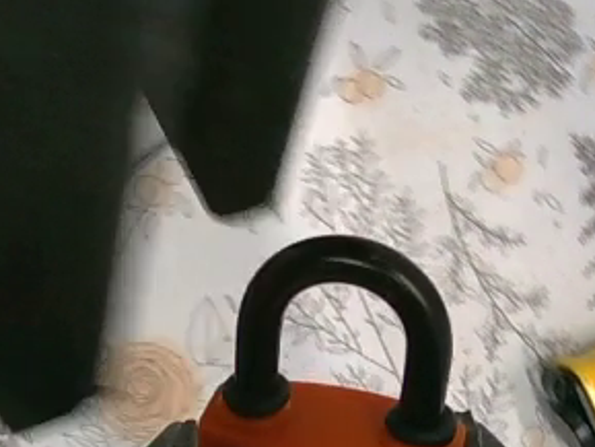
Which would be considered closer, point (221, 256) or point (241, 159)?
point (241, 159)

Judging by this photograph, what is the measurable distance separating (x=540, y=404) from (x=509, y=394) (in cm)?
1.3

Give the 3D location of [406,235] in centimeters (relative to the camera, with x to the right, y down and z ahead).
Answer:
(4.2, 0.5, 31.1)

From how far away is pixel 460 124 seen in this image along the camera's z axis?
1.023ft

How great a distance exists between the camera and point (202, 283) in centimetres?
31.4

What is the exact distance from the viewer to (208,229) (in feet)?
1.032

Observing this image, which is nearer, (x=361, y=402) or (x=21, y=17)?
(x=21, y=17)

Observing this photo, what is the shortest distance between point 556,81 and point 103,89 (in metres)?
0.270

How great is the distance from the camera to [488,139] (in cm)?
31.1

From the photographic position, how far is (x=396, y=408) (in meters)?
0.124

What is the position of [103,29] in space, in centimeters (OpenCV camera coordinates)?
(-1.5, -1.5, 6.8)

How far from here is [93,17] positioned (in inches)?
2.66

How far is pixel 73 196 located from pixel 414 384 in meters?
0.064

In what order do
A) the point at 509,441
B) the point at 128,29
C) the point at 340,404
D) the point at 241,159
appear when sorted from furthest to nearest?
the point at 509,441, the point at 241,159, the point at 340,404, the point at 128,29

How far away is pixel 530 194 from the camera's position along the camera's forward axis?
310mm

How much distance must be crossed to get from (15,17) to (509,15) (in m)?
0.272

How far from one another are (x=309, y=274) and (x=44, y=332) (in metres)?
0.049

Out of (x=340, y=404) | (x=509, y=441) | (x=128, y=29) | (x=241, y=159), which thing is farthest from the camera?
(x=509, y=441)

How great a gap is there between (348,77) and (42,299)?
0.811ft

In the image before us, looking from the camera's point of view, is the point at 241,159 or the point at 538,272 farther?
the point at 538,272

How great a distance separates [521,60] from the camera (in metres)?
0.312

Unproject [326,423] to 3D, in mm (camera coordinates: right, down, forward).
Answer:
(5, 31, 123)

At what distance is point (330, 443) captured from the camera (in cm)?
11.9
